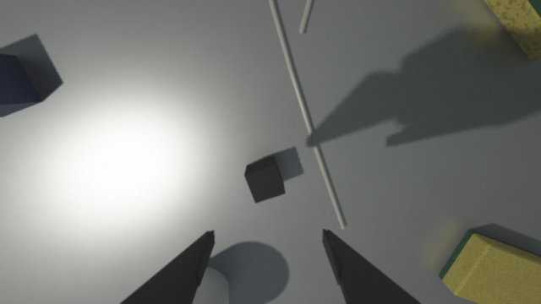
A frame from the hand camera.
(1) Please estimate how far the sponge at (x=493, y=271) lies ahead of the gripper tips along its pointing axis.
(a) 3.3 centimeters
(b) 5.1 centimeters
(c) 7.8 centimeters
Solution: (c) 7.8 centimeters
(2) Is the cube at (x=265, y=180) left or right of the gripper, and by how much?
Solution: Left: 0.3 centimeters.
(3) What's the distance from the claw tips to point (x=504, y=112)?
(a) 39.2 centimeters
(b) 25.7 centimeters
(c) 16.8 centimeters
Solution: (b) 25.7 centimeters
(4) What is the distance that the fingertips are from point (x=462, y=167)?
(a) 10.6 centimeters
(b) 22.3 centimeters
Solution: (b) 22.3 centimeters
